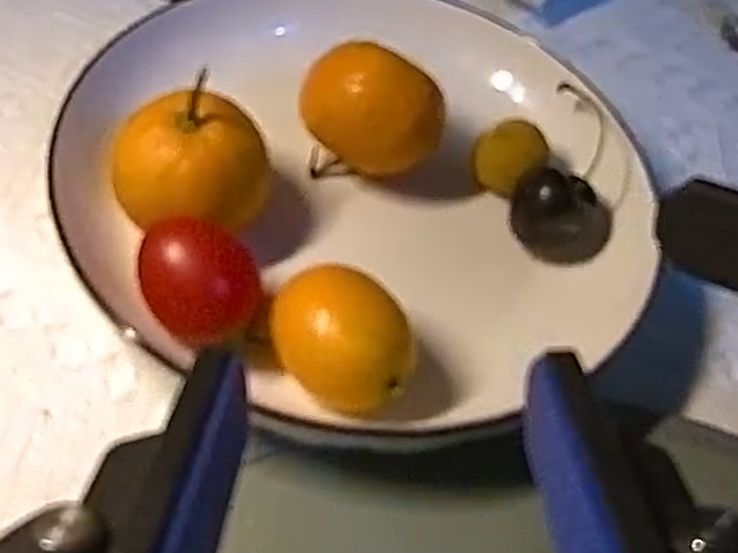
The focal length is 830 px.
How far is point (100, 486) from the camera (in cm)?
8.8
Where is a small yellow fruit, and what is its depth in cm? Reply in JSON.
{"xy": [508, 152], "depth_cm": 25.2}
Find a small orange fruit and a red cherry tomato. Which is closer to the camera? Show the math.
Small orange fruit: pixel (373, 108), depth ≈ 23.4 cm
Red cherry tomato: pixel (200, 285), depth ≈ 19.0 cm
Comparison: 19.0 < 23.4
Closer to the camera: red cherry tomato
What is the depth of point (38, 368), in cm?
19.7
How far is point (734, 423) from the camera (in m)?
0.224
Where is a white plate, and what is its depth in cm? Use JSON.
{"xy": [487, 310], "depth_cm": 23.3}
